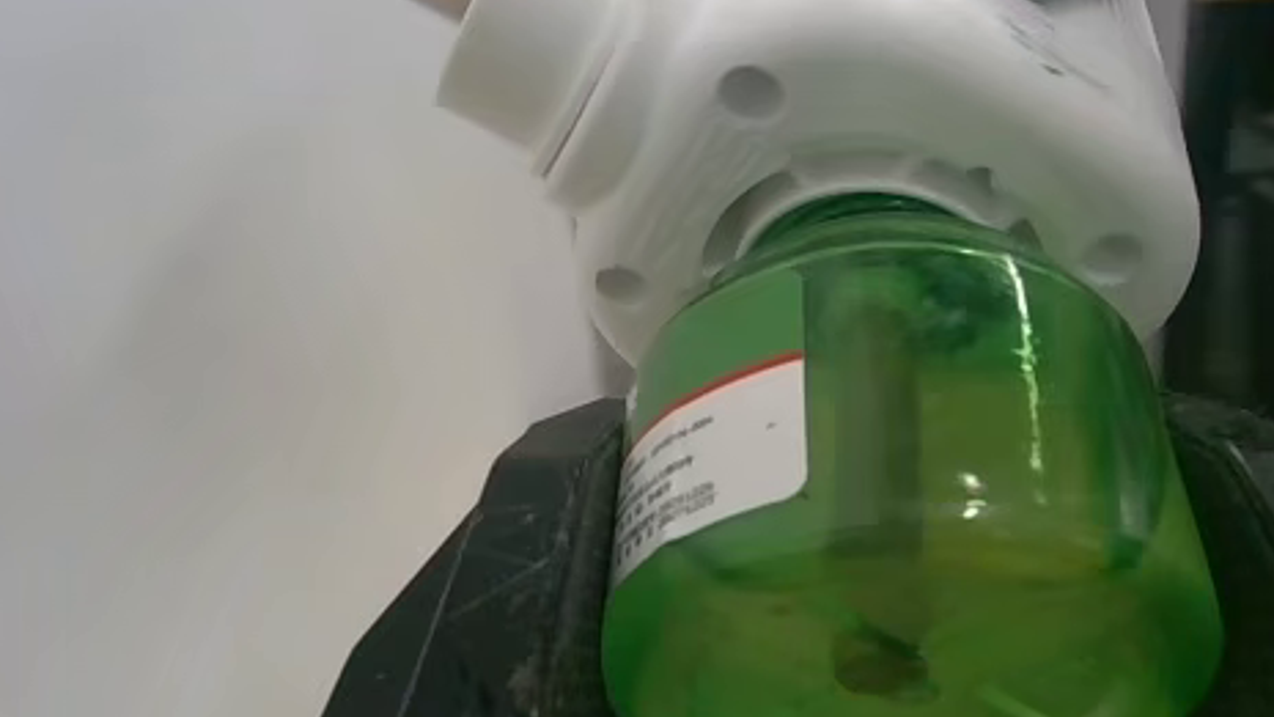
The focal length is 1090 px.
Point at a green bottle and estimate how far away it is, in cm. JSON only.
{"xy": [904, 556], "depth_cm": 6.2}
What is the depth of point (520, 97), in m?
0.10
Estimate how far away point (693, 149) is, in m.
0.09
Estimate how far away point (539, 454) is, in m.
0.08
